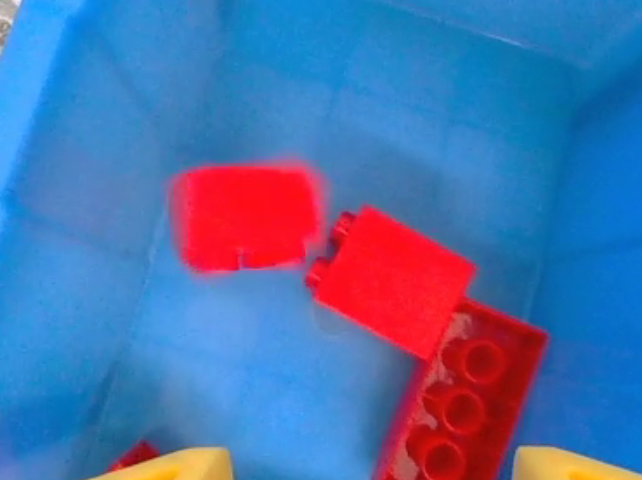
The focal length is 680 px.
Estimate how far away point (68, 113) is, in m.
0.132
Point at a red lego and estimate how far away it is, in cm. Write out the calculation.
Location: (445, 453)
Edge pixels: (407, 392), (510, 433)
Apparent size = √((510 − 407)² + (433 − 392)²) = 111 px
True size ≈ 3.4 cm
Distance = focal length × true size / apparent size = 680 × 3.4 / 111 = 20.8 cm
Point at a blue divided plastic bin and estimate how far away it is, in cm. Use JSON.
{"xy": [587, 42], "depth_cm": 23.0}
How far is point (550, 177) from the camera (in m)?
0.241
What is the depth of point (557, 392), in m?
0.191
